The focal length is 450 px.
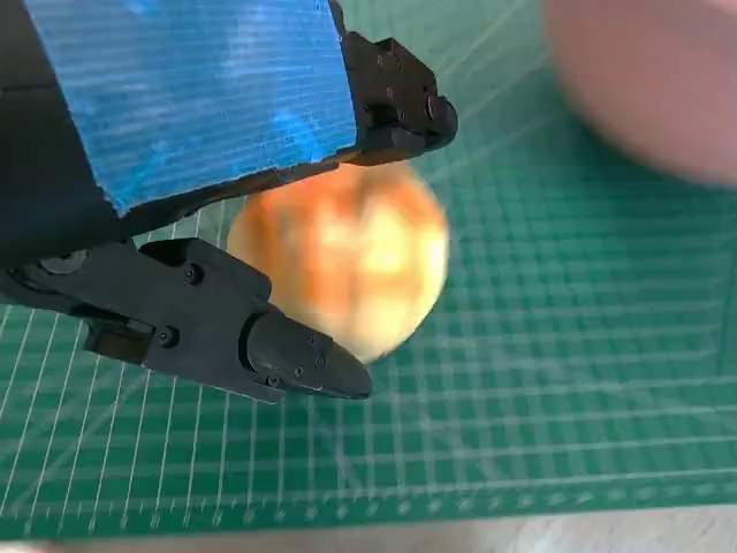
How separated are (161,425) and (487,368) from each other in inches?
4.49

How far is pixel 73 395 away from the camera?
0.155 meters

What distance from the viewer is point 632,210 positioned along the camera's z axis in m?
0.194

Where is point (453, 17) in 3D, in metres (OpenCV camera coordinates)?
(0.051, -0.154, 0.263)

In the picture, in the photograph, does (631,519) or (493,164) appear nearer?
(631,519)

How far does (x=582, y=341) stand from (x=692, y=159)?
0.075m

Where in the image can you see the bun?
(347, 264)

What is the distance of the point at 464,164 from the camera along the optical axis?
0.207 m

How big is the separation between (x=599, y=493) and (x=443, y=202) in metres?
0.122

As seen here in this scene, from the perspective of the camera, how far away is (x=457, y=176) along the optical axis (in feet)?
0.667

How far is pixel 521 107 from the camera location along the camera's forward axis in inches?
8.81

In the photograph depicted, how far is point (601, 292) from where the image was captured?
175 mm

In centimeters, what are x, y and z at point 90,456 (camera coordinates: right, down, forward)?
(-9.1, 5.8, 14.7)

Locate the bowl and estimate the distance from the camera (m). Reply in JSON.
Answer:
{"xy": [655, 92], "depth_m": 0.146}

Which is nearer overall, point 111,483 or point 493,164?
point 111,483

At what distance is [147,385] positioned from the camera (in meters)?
0.158

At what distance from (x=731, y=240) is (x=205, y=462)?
0.222 meters

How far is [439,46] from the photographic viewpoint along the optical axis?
250 millimetres
